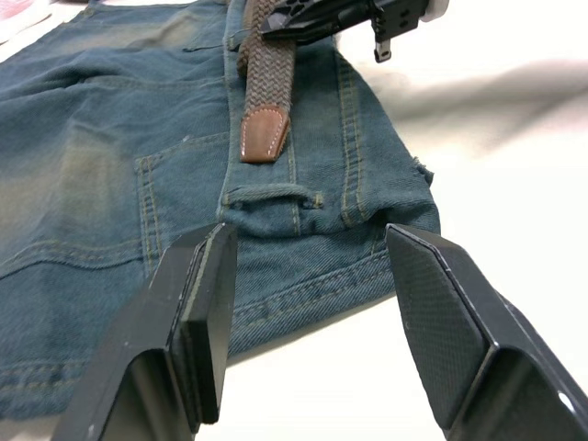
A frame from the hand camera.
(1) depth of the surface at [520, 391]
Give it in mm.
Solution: ~56 mm.
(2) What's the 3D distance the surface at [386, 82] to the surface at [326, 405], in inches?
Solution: ~9.7 in.
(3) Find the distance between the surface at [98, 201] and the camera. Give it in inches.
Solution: ~8.9 in.
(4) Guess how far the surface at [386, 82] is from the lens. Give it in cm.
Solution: ~29.4 cm.
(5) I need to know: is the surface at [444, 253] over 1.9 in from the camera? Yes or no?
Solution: Yes.
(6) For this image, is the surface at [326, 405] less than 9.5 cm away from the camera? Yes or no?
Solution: No.
